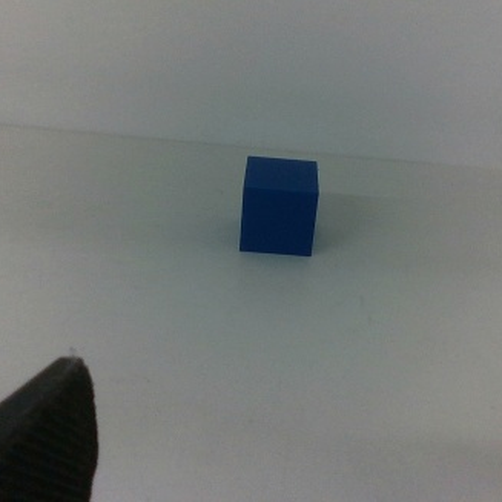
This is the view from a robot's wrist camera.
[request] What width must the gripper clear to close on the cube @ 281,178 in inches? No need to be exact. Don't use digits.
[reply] Two inches.
